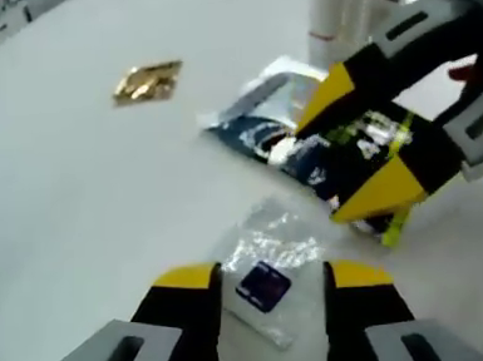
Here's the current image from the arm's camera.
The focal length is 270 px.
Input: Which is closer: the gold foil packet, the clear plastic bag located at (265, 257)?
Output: Pretty sure it's the clear plastic bag.
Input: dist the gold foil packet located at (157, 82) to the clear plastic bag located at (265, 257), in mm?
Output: roughly 192 millimetres
